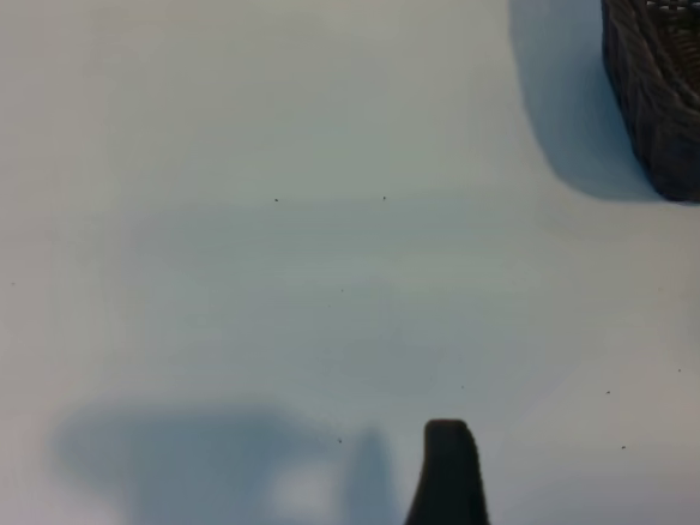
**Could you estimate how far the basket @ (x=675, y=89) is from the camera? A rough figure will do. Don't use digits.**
two hundred sixty-nine millimetres

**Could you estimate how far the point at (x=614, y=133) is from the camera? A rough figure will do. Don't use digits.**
three hundred thirty millimetres

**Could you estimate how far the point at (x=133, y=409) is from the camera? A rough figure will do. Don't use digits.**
two hundred sixty-three millimetres

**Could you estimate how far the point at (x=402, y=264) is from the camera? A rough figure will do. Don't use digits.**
two hundred ninety-four millimetres

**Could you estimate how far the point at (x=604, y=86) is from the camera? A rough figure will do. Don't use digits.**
three hundred forty-seven millimetres

